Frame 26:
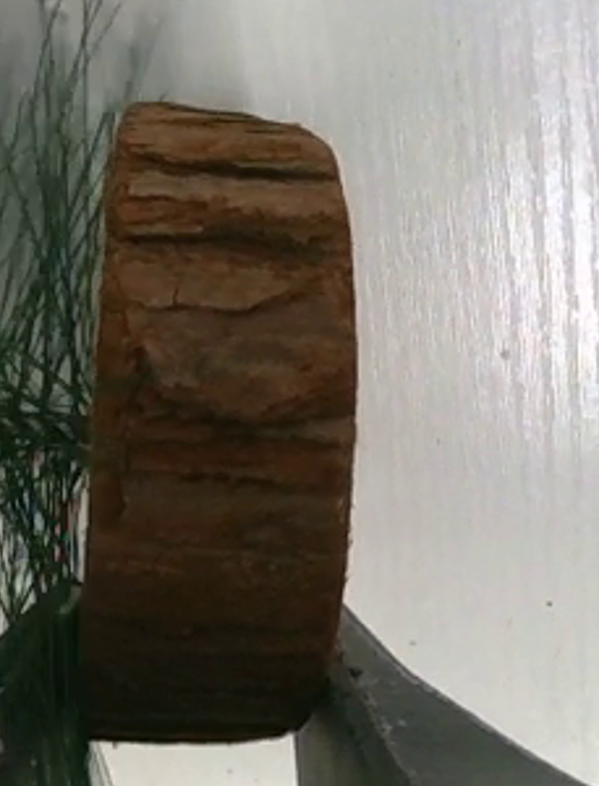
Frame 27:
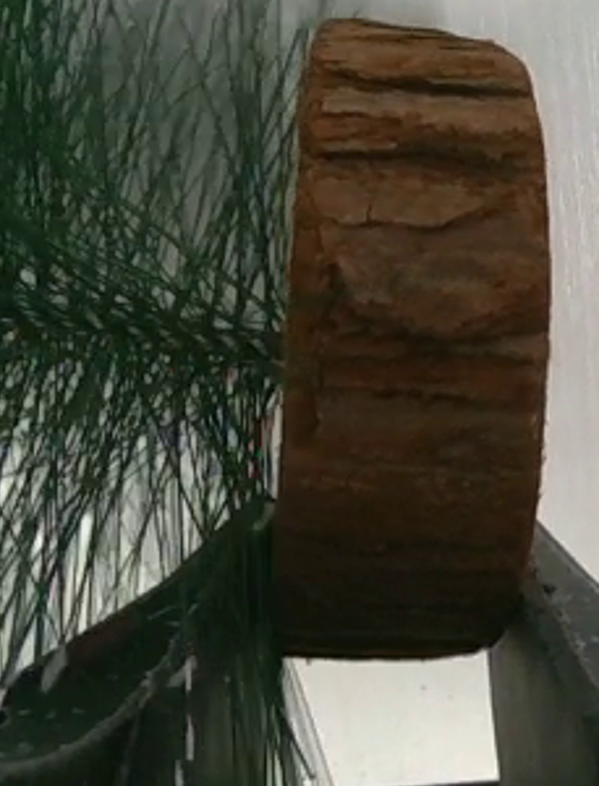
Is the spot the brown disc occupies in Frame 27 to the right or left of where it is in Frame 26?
right
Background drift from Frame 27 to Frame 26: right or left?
left
